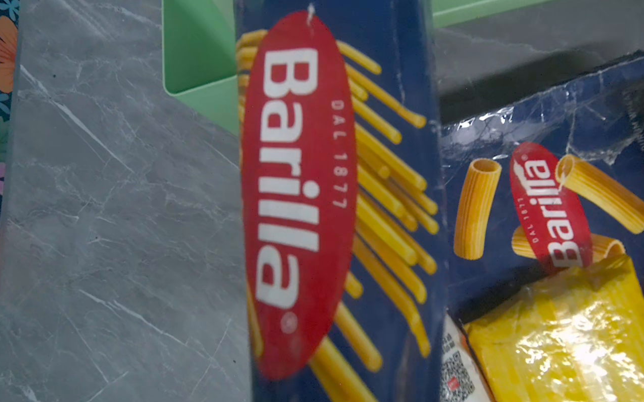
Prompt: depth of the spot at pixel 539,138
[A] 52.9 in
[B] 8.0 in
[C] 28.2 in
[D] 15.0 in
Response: [B]

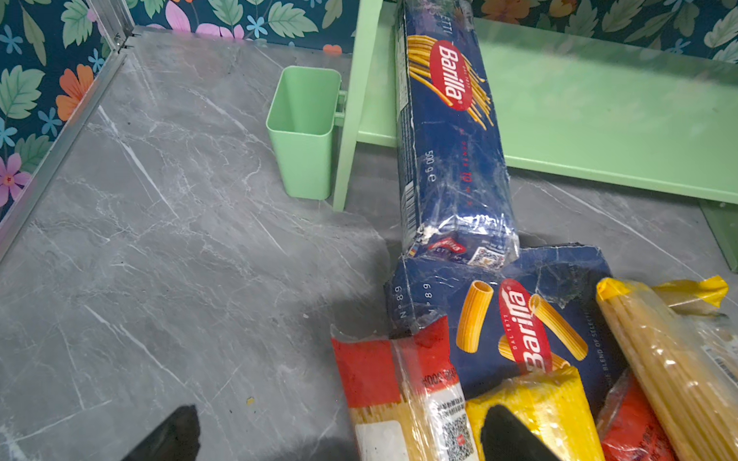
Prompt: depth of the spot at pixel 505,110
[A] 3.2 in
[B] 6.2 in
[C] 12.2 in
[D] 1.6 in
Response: [C]

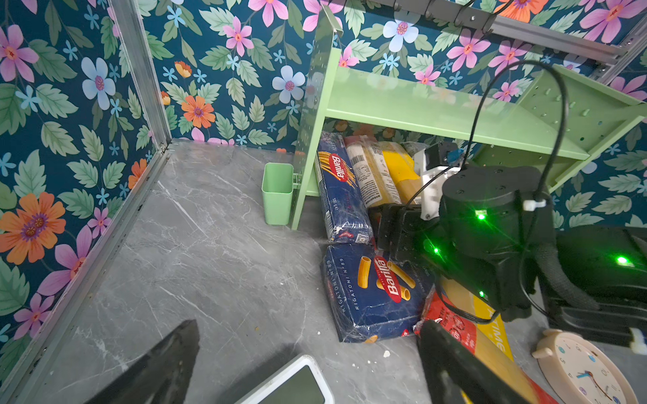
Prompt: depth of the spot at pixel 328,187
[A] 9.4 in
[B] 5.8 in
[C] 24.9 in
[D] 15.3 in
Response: [D]

